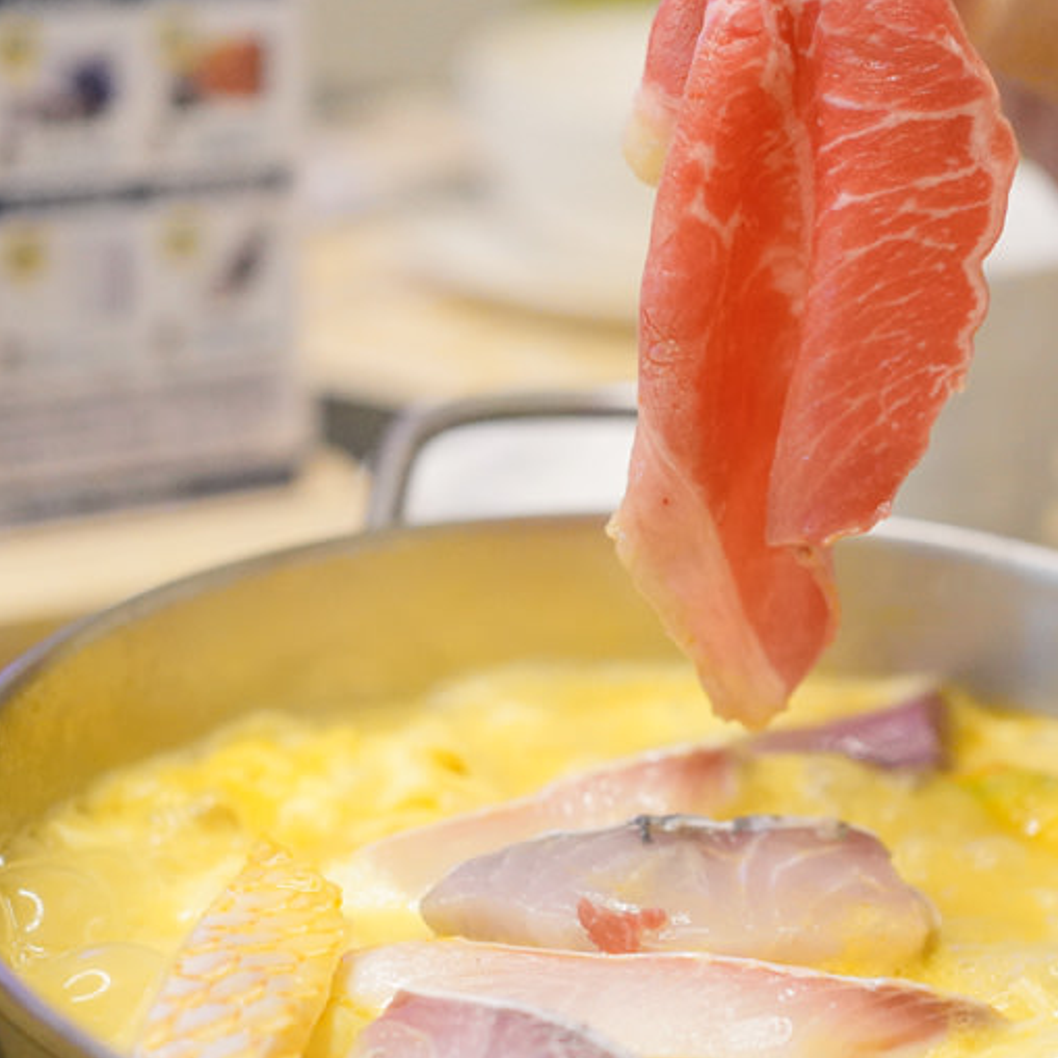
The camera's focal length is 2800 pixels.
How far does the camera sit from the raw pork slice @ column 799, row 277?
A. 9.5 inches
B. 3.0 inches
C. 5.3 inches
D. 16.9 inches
D

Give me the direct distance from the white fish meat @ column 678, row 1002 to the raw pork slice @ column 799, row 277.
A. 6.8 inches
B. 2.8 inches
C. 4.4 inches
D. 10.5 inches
C

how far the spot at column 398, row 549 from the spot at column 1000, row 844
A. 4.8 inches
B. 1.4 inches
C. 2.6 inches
A

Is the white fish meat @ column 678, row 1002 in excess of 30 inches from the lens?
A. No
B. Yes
A

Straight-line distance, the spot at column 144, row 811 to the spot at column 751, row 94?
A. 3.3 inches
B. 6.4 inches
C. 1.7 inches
B

